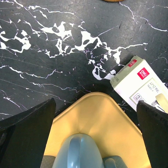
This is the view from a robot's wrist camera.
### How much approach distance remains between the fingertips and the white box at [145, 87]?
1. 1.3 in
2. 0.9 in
1

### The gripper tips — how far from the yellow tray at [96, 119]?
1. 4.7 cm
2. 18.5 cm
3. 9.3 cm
3

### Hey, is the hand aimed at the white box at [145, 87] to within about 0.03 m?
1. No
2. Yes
1

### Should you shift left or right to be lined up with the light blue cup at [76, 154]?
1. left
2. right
1

